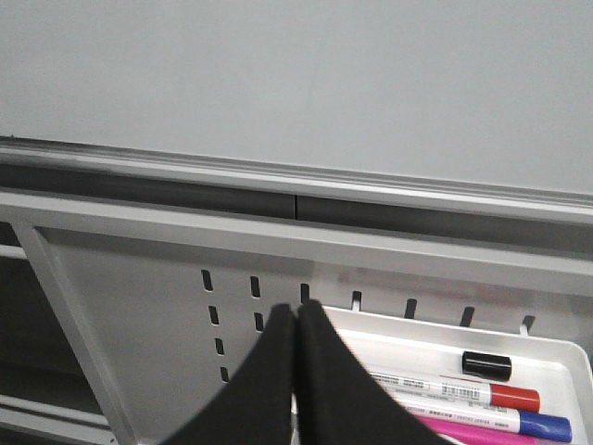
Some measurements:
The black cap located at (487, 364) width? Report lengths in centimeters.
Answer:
1.7cm.
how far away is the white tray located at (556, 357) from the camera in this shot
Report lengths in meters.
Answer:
0.323m.
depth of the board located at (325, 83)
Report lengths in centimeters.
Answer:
24.1cm.
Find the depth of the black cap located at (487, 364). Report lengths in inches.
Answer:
12.8in.
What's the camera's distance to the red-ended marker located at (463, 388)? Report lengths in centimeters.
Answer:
31.1cm.
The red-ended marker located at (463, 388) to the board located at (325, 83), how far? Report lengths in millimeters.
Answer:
223mm.
